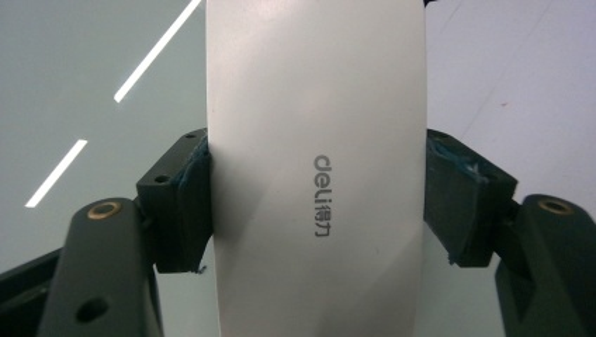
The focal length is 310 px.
**In the actual world, the spot at pixel 243,41 is how far from the spot at pixel 530,219? Answer in centimetres.**
8.9 cm

**camera to the spot at pixel 243,41 distance pls
Answer in centimetres.**
9.5 cm

**What's the straight distance from the spot at pixel 480,195 over to the spot at pixel 294,82? Answer in centimetres.**
6.0 cm

**how much farther is the spot at pixel 436,299 compared to the spot at pixel 530,219
Answer in centimetres.**
15.1 cm

